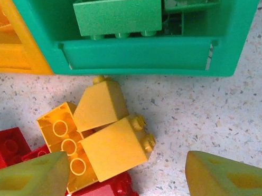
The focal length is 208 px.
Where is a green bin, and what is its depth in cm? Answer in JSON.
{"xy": [133, 57], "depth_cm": 12.9}
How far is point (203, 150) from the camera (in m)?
0.15
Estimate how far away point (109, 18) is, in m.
0.11
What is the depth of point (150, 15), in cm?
11.1
